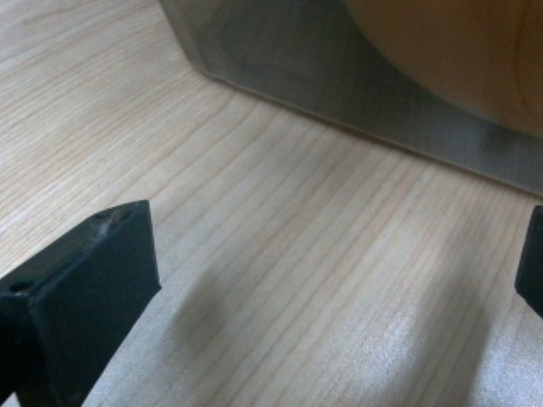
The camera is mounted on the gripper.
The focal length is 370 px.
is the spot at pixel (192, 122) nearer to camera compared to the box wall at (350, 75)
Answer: No
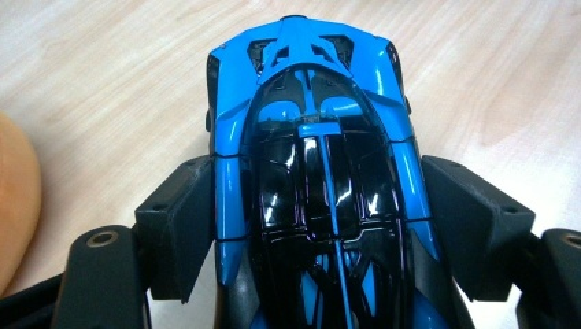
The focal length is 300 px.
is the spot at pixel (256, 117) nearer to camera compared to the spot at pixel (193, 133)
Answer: Yes
